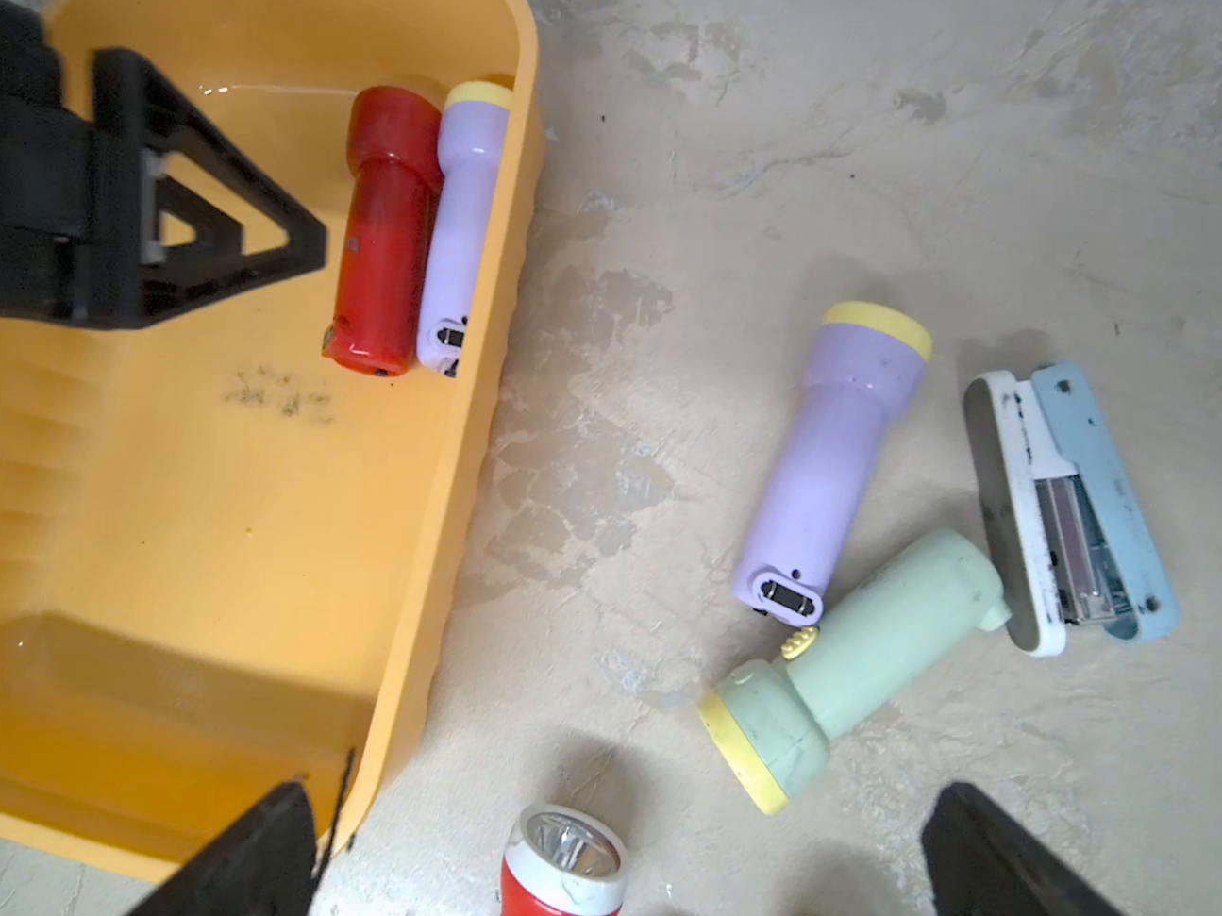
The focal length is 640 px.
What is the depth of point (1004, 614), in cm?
24.0
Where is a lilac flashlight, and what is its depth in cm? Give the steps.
Position in the image: (871, 349)
Edge pixels: (764, 612), (887, 308)
Span in the image = √((887 - 764)² + (612 - 308)²) = 328 px
True span ≈ 12.0 cm
Depth = focal length × true span / span in the image = 640 × 12.0 / 328 = 23.4 cm
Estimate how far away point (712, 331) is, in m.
0.304
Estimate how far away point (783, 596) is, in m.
0.243
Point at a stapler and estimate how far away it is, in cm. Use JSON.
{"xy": [1072, 550], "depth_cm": 24.5}
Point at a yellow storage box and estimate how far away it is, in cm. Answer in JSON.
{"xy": [141, 589], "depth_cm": 31.8}
